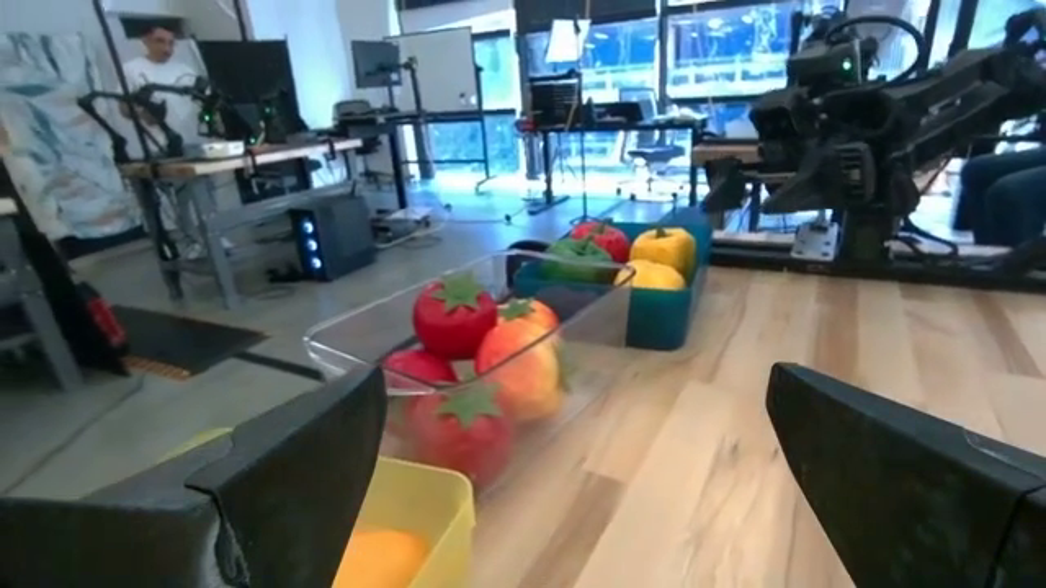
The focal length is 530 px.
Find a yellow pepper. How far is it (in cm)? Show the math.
Position in the image: (666, 245)
Edges: (638, 237), (695, 257)
Apparent size = √((695 - 638)² + (257 - 237)²) = 60 px
Real size ≈ 7.0 cm
Distance from the camera = focal length · real size / apparent size = 530 · 7.0 / 60 = 61.8 cm
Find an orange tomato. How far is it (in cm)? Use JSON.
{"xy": [383, 561], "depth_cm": 24.5}
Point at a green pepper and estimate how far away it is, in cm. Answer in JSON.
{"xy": [579, 252], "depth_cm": 59.7}
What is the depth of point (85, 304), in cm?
235.0
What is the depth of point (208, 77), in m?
3.055
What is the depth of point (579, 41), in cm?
419.8
